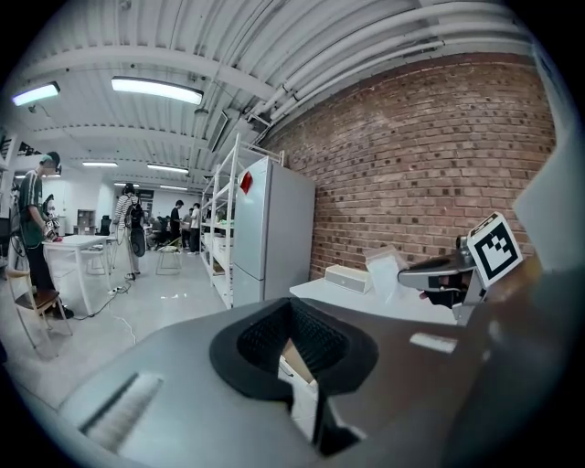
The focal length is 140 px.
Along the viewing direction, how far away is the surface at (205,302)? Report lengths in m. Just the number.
1.54
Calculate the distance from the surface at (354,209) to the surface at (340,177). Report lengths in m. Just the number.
0.32
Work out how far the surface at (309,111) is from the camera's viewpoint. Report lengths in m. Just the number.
1.40
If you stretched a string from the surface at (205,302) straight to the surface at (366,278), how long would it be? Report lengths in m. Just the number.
1.89
